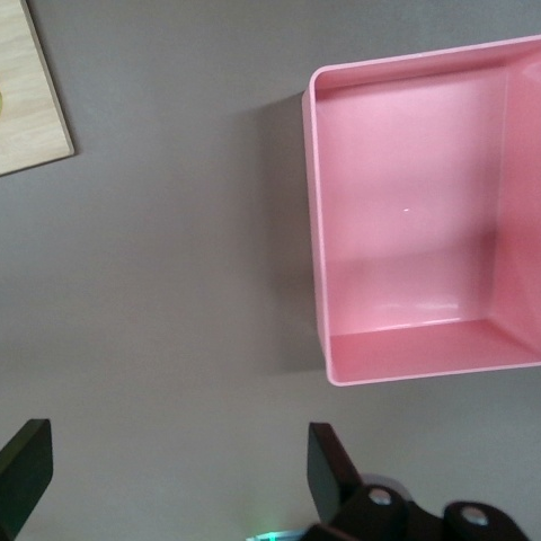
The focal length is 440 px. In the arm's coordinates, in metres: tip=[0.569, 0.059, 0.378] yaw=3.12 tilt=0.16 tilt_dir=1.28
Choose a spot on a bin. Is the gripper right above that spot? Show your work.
Bin: pixel (317, 249)
Where the gripper would land: (213, 236)
Offset right in the picture ≈ 0.114 m
Offset up in the picture ≈ -0.005 m
Picture right, in the arm's axes = (cos(yaw), sin(yaw)) = (cos(3.12), sin(3.12)) = (-1.000, 0.022)
Picture up, in the arm's axes = (-sin(yaw), cos(yaw)) = (-0.022, -1.000)
Move = offset right × picture right + offset up × picture up = 0.114 × (-1.000, 0.022) + (-0.005) × (-0.022, -1.000) = (-0.114, 0.008) m
New position = tip + move = (0.569, 0.059) + (-0.114, 0.008) = (0.455, 0.067) m
Distance to move = √((-0.114)² + 0.008²) = 0.114 m
Lined up (within 0.02 m)? 0.114 ≥ 0.02, so no
